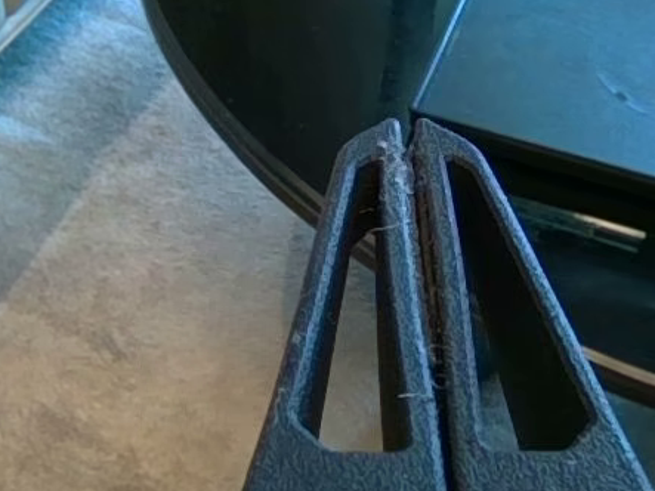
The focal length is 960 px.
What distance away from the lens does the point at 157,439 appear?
3.014ft

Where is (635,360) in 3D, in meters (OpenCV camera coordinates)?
(0.146, 0.055, 0.458)

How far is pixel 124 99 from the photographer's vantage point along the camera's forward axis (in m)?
1.23

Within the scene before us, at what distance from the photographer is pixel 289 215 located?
1105 millimetres

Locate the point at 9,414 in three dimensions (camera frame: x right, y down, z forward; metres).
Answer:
(-0.304, 0.164, 0.931)

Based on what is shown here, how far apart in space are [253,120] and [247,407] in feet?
1.50

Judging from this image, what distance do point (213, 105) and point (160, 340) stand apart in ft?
1.57

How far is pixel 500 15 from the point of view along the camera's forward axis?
0.62 m

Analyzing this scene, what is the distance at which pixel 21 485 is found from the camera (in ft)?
2.90

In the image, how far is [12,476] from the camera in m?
0.89

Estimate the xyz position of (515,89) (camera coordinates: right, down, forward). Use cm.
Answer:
(11.2, -9.2, 57.4)

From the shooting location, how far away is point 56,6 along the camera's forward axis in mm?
1350

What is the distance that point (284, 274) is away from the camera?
1.05m

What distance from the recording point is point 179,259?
105.9 centimetres
